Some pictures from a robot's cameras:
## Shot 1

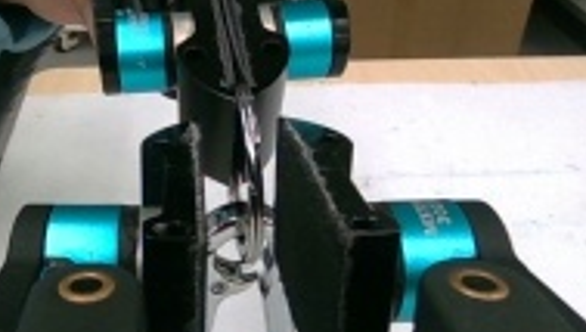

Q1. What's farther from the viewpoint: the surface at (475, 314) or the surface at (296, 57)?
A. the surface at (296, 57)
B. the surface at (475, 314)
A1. A. the surface at (296, 57)

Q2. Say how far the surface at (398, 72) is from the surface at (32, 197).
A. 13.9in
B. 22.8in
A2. A. 13.9in

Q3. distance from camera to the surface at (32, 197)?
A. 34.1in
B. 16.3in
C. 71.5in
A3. B. 16.3in

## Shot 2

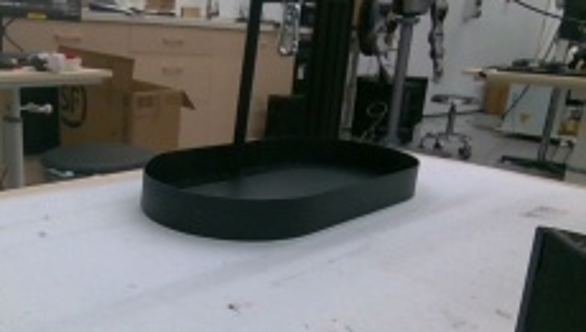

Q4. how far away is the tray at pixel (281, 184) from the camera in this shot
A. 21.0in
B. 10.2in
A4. A. 21.0in

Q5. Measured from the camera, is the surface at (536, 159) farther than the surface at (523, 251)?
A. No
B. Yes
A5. B. Yes

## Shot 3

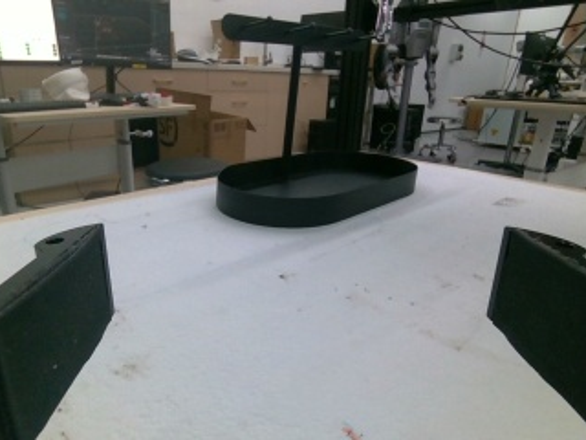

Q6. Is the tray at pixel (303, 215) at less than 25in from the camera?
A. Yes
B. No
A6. A. Yes

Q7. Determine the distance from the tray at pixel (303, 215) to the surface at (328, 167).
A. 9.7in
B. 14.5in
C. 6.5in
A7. A. 9.7in

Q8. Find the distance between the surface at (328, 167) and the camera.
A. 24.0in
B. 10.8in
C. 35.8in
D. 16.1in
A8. A. 24.0in

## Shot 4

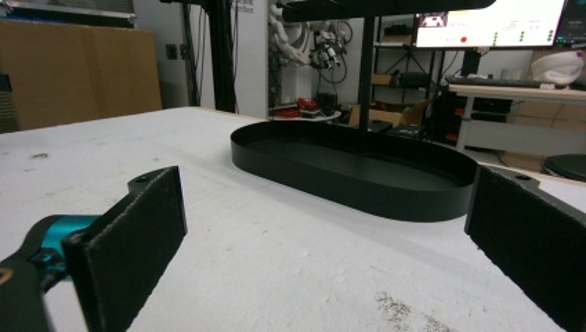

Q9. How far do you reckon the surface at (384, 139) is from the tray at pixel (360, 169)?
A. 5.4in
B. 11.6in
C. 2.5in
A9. C. 2.5in

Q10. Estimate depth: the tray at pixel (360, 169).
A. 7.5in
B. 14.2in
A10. B. 14.2in

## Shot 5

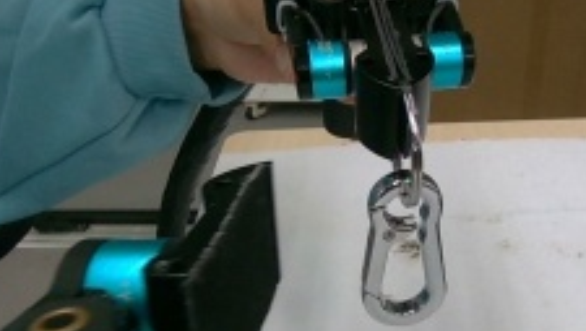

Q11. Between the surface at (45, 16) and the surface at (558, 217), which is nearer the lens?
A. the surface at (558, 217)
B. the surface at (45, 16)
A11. B. the surface at (45, 16)

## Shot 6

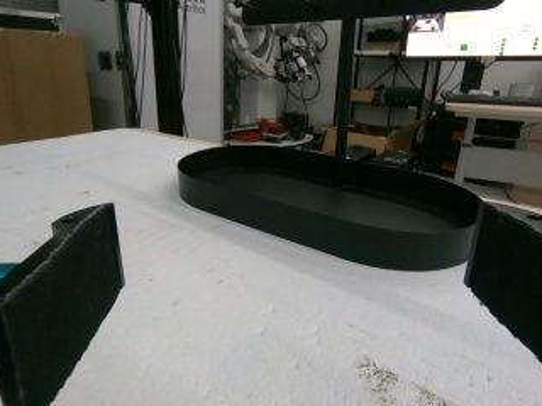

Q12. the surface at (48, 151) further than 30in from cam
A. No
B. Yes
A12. A. No

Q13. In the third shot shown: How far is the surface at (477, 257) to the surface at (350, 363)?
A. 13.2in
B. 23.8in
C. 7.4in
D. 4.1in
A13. C. 7.4in

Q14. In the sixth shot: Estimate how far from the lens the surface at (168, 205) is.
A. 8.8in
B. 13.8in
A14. B. 13.8in

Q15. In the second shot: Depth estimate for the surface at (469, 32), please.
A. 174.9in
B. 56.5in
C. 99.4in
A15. A. 174.9in

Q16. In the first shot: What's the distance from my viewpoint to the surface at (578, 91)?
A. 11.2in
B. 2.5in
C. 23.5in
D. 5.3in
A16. C. 23.5in

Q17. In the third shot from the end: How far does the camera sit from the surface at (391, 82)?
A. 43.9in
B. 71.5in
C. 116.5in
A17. C. 116.5in

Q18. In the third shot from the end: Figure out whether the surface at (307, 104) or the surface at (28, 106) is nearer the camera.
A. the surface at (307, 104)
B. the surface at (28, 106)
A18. B. the surface at (28, 106)

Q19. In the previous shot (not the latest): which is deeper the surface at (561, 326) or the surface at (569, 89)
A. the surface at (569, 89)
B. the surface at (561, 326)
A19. A. the surface at (569, 89)

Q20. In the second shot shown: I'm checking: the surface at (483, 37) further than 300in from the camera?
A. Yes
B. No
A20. B. No

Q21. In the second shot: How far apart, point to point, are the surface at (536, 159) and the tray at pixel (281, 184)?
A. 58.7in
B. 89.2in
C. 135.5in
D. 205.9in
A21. C. 135.5in

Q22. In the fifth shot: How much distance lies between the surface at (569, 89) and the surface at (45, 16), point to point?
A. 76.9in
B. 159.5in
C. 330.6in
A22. A. 76.9in

